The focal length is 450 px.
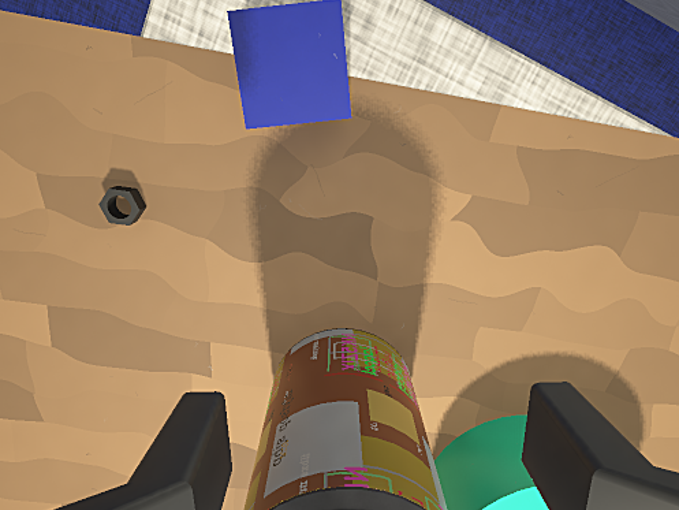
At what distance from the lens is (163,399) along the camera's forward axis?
9.70 inches

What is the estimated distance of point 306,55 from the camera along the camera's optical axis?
0.157m

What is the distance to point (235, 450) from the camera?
0.257 metres

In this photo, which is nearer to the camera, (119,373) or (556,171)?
(556,171)

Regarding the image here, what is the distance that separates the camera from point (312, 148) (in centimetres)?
20.5

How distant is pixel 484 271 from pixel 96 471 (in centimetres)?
24.7

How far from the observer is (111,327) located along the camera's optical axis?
0.232 m

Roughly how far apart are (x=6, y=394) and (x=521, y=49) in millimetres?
884

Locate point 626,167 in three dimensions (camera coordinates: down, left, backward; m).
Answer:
(-0.041, -0.134, -0.209)

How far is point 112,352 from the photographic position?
0.777 feet

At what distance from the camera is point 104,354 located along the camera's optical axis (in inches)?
9.35

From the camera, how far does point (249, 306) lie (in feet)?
0.753

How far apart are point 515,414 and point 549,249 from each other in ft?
0.319

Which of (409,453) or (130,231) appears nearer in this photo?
(409,453)

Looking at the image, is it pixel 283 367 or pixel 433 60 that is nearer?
pixel 433 60

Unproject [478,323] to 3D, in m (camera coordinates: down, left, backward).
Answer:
(0.036, -0.073, -0.233)
